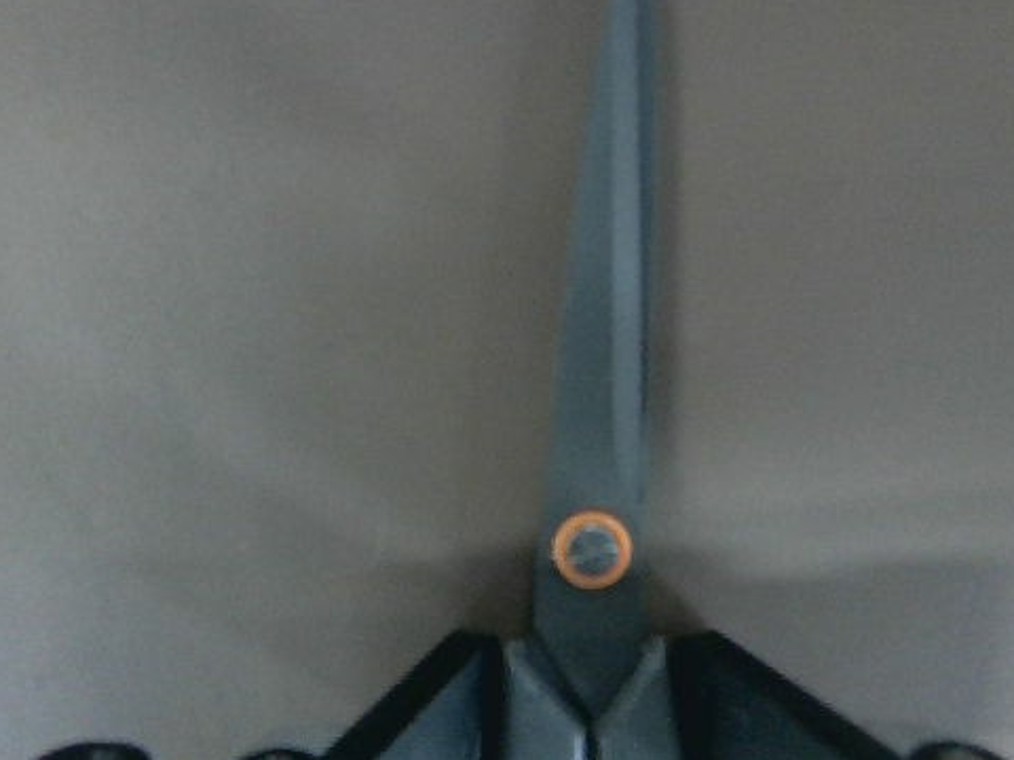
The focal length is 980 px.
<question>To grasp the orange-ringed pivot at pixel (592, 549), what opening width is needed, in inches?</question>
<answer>0.4 inches.</answer>
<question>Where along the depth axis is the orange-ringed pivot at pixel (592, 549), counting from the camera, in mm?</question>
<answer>130 millimeters.</answer>
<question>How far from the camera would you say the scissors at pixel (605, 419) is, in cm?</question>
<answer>13.0 centimeters.</answer>
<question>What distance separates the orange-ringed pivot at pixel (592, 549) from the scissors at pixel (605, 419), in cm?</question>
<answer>1.7 centimeters.</answer>
